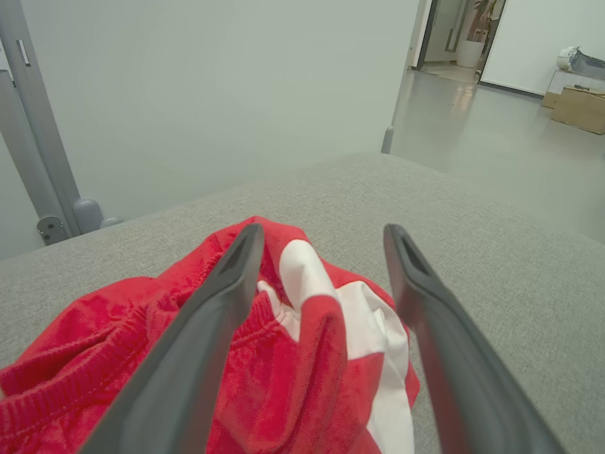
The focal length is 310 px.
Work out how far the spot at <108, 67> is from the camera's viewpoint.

approximately 494 mm

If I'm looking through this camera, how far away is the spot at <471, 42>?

approximately 3832 mm

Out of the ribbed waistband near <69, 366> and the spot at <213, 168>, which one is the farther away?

the spot at <213, 168>

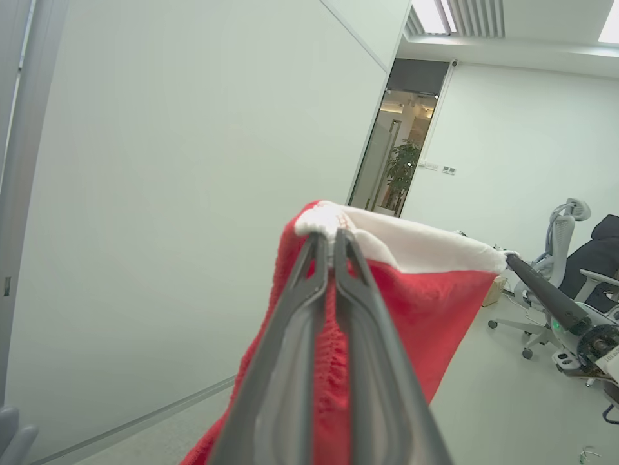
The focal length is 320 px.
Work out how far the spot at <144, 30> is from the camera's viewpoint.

approximately 534 mm

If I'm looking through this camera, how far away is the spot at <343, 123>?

approximately 1063 mm

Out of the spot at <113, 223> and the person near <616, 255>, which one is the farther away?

the person near <616, 255>

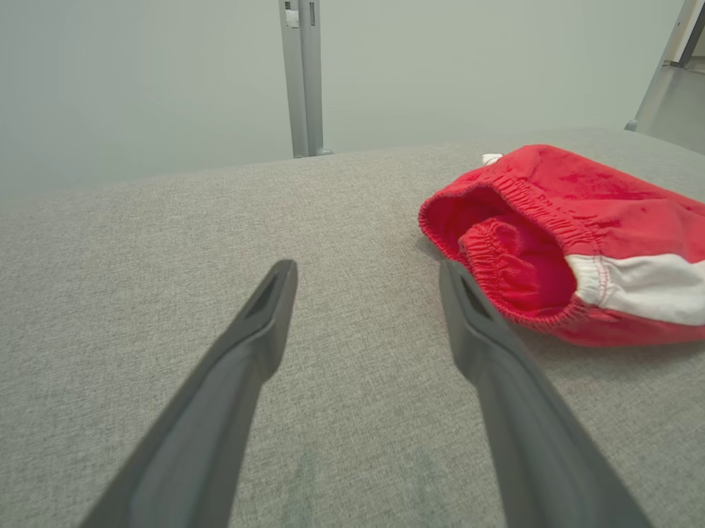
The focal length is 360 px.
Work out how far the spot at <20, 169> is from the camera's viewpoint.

approximately 566 mm

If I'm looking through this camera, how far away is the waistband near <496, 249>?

approximately 194 mm

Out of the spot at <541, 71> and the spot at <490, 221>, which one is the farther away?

the spot at <541, 71>

